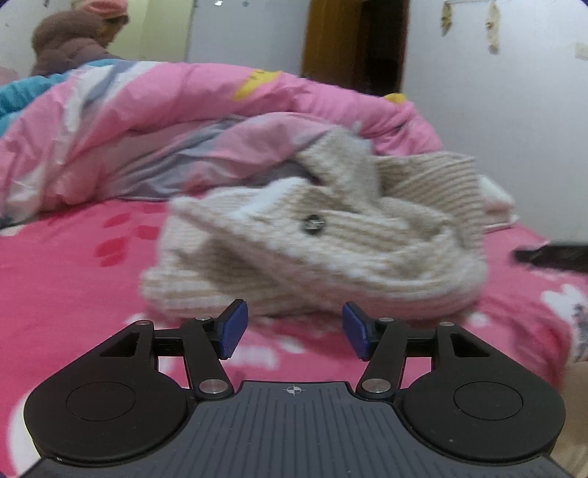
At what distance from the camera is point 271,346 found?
0.21 metres

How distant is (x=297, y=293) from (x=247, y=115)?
0.46 meters

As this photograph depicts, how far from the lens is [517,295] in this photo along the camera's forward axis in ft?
0.93

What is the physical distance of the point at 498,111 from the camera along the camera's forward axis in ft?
3.65

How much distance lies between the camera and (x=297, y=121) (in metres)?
0.52

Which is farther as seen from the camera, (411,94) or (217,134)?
(411,94)

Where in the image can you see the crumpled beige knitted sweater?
[312,250]

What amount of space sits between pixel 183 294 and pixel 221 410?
0.17 metres

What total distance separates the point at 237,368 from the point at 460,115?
6.107 feet

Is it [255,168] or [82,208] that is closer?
[82,208]

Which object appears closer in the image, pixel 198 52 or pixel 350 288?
pixel 350 288

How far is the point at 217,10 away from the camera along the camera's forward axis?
5.760 feet

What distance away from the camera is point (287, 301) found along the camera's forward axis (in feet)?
0.73

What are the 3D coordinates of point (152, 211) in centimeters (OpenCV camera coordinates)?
(-24.1, -5.1, 42.2)

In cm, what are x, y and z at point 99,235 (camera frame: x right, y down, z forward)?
(-28.6, -0.8, 33.1)

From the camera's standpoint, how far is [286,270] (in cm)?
18.9

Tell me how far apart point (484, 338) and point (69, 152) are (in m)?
0.63

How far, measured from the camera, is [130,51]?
1392 millimetres
